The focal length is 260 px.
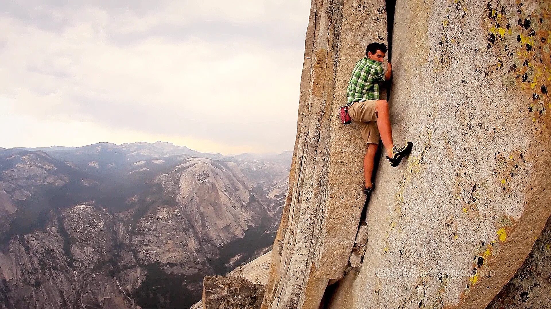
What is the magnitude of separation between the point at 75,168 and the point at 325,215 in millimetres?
67959

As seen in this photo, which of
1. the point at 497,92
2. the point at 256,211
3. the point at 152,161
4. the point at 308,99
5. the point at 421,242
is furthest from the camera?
the point at 152,161

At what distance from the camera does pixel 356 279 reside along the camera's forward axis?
4.73m

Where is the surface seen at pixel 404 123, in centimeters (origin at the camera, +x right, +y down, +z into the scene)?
(179, -43, 362)

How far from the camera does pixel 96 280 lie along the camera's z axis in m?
33.1

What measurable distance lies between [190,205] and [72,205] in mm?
20414

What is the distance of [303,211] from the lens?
5.32 metres

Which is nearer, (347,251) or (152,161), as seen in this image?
(347,251)

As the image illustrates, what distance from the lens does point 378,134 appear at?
4.13 metres

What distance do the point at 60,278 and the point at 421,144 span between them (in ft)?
145

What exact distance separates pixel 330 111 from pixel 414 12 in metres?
2.10

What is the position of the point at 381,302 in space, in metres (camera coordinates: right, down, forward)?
(1.52, 2.12, 3.76)

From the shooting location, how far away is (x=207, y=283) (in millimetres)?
8406

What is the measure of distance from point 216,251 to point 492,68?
4174cm

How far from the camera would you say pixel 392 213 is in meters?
3.71

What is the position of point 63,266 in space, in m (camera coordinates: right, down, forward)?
(-27.76, 14.64, 34.31)

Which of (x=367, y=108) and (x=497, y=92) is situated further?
(x=367, y=108)

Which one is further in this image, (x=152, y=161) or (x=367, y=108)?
(x=152, y=161)

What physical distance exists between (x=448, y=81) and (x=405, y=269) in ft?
7.48

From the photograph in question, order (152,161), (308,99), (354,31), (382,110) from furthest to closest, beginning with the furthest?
(152,161) > (308,99) > (354,31) > (382,110)

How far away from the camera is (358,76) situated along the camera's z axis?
4027mm

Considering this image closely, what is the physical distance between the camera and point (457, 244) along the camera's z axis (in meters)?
2.48

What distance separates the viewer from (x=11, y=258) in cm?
3372
